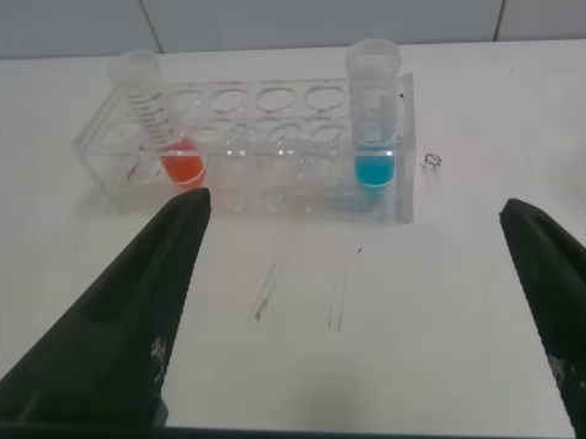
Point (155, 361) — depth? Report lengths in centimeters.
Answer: 8.4
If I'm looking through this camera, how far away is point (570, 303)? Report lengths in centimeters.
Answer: 8.0
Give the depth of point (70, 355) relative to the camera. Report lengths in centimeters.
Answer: 7.0
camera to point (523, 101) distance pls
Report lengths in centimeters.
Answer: 35.8
